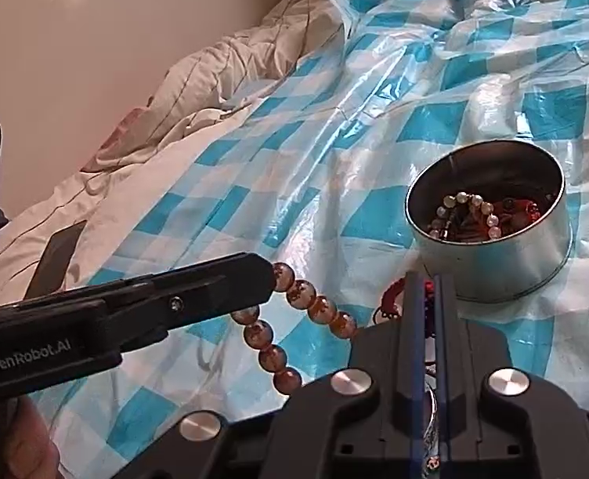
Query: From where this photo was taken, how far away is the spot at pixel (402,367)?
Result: 3.4 in
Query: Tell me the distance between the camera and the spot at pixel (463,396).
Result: 3.1 in
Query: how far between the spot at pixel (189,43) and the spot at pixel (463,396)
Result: 42.5 in
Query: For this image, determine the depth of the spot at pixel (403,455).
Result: 2.8 in
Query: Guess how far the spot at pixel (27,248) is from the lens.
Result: 24.7 in
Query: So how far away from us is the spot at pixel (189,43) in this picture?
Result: 39.9 in
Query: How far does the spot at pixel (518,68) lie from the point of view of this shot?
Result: 15.7 in
